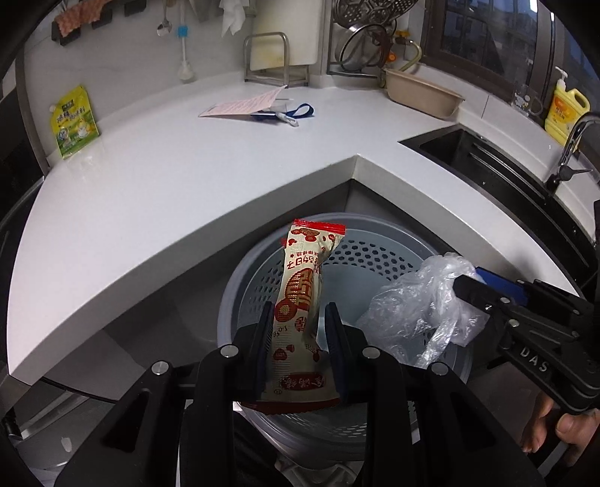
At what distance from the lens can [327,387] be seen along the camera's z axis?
8.5 centimetres

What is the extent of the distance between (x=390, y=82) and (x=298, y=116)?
1.104ft

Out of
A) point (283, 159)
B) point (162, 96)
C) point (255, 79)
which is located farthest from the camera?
point (255, 79)

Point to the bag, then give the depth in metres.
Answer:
(420,304), 0.144 metres

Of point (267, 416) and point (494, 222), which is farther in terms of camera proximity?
point (494, 222)

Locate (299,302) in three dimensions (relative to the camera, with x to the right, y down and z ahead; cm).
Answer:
(0.0, 2.4, 10.4)

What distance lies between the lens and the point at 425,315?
0.143 metres

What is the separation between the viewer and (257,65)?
0.512m

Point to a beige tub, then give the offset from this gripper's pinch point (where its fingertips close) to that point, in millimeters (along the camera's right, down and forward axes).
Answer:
(420,94), offset (292, -416, 274)

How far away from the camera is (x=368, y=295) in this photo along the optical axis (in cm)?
35.6

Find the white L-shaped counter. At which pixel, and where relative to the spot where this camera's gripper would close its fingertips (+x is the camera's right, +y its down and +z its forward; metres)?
(188, 169), offset (-0.124, -0.125, 0.091)

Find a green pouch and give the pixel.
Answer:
[73,122]

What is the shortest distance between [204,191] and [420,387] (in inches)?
8.38

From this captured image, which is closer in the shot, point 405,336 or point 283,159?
point 405,336

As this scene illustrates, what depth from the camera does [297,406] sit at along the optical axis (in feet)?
0.257

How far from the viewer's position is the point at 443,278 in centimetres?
14.8

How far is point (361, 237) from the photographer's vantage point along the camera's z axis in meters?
0.289

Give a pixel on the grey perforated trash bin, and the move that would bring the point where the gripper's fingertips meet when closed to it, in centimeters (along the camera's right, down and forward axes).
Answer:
(240, 277), offset (-5.7, -0.9, 8.6)

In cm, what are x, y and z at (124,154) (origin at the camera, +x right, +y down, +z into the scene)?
(-28.4, -15.7, 26.7)

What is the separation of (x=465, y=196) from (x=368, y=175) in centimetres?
12.5

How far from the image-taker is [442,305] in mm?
143

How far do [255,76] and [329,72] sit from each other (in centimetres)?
22.9

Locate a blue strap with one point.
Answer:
(305, 115)
